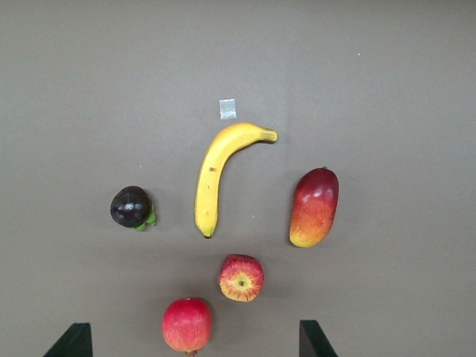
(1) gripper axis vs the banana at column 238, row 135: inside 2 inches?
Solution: No
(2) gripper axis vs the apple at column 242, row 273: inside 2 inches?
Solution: No
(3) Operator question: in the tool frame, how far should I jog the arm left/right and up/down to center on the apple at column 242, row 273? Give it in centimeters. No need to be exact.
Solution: Right 4 centimeters; down 8 centimeters
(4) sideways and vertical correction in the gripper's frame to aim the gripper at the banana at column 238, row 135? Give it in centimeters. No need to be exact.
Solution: Right 4 centimeters; up 12 centimeters
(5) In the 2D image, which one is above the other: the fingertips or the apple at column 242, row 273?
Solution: The apple at column 242, row 273
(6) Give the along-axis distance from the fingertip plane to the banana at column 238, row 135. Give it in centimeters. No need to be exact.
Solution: ~36 centimeters
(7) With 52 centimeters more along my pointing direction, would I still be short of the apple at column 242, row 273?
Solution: No
